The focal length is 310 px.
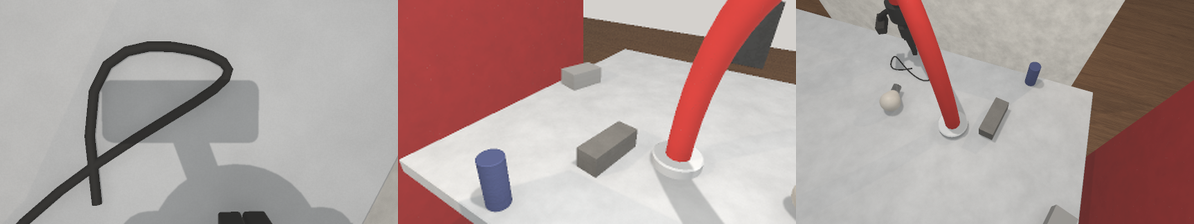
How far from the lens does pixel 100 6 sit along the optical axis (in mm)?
141

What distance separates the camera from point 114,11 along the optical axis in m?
0.142

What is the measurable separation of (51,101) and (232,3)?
0.094 m

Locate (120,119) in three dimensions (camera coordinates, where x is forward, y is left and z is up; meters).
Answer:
(0.143, 0.036, -0.003)

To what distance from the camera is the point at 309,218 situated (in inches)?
5.75

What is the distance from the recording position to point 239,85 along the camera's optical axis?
144 mm

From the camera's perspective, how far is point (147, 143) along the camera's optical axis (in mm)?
143

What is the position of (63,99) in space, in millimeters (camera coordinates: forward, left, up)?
(142, 63, 6)

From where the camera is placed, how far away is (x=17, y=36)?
5.55 inches

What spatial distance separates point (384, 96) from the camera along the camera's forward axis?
0.145m

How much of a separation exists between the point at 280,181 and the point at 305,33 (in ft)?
0.228

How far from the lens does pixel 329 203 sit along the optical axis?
5.75 inches

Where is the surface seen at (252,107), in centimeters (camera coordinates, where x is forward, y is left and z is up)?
(14.4, -2.5, 0.2)

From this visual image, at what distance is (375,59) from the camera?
14.5 centimetres
